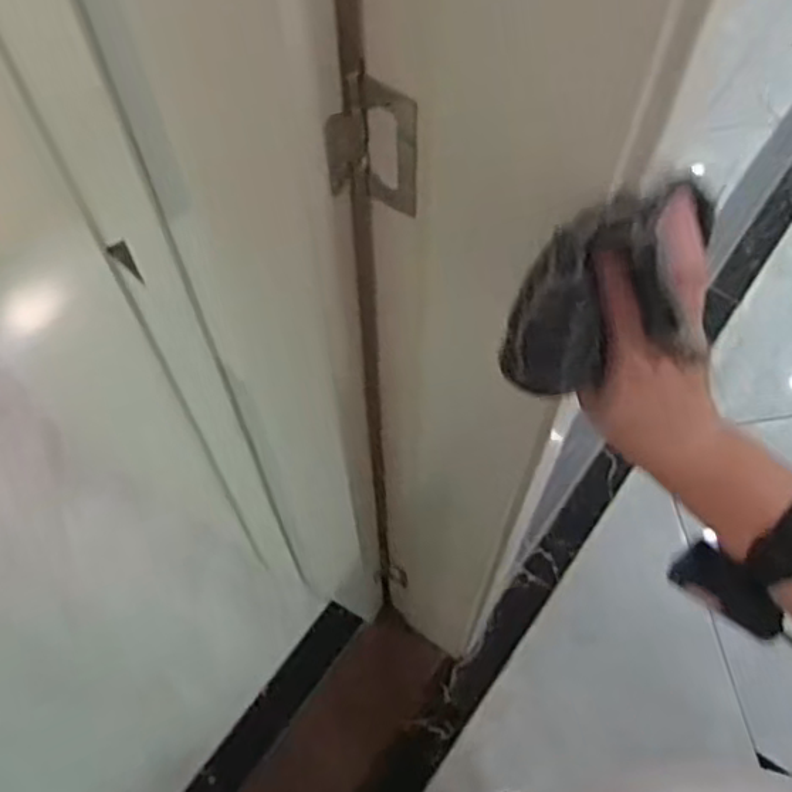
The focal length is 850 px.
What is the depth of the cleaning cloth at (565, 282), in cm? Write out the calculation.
Opposite edges: (690, 176), (512, 385)
Physical size: about 14.6 cm
Apparent size = sqrt((690 - 512)^2 + (385 - 176)^2) = 275 px
Depth = focal length * physical size / apparent size = 850 * 14.6 / 275 = 45.1 cm
